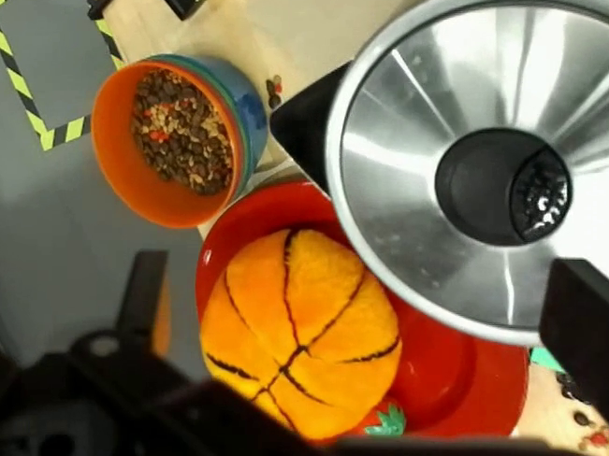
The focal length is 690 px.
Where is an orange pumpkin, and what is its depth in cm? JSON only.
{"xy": [300, 341], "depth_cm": 43.9}
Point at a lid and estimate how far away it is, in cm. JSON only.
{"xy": [520, 148], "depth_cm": 19.4}
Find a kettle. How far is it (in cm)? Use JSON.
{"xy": [554, 121], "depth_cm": 19.0}
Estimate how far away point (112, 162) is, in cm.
50.9
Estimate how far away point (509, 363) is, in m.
0.452
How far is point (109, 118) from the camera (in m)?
0.499
